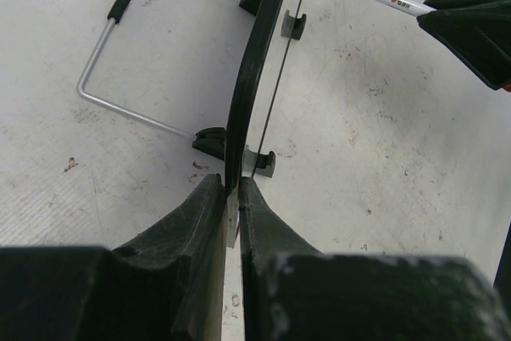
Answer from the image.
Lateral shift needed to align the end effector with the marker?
Right: 13.6 cm
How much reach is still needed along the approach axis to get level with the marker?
17.6 cm
